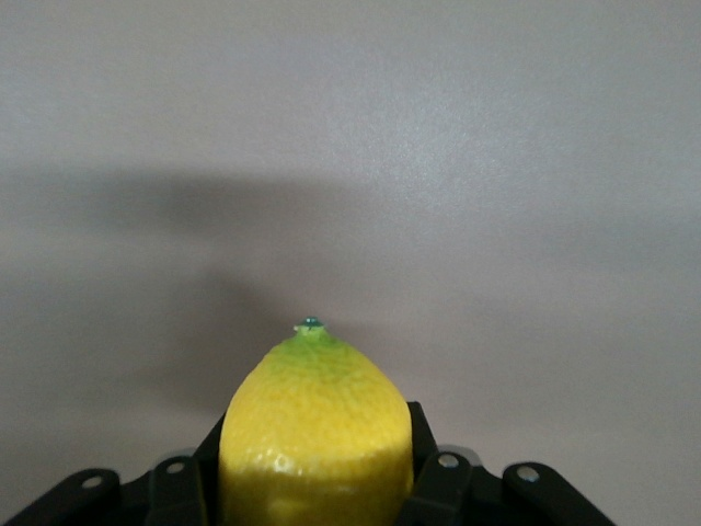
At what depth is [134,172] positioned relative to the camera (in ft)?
0.721

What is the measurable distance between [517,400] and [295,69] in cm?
22.8

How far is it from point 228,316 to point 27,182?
124 mm

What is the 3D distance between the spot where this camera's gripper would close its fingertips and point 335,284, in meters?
0.088

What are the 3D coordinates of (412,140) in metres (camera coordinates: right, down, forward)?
(0.031, -0.065, 0.223)

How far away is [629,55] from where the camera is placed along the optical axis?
0.219 metres

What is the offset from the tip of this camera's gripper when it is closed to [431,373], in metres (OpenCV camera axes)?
(0.057, 0.005, 0.088)

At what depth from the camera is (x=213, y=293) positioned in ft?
0.772

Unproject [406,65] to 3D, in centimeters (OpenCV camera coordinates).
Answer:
(2.7, -10.2, 21.5)

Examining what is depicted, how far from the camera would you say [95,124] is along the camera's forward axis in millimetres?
214

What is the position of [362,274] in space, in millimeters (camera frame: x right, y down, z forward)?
(5, 5, 237)

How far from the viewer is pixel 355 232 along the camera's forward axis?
23.2 cm

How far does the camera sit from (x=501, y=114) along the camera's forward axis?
0.729 feet

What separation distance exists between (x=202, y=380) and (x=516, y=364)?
186 millimetres

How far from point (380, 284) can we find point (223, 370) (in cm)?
10.4

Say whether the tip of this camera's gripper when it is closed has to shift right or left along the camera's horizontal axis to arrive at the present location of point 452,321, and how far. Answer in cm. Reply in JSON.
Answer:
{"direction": "right", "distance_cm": 6.8}

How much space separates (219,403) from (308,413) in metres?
0.156

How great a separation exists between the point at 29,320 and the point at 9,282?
0.91 inches

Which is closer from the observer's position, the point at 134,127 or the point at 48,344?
the point at 134,127

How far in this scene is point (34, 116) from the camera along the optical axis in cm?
21.2

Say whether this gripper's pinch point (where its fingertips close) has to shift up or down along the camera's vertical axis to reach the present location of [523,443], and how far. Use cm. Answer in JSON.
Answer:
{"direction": "down", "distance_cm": 5.3}

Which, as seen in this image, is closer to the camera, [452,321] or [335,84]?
[335,84]

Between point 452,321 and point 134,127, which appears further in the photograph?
point 452,321

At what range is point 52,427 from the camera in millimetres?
248

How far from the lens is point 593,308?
0.814 feet
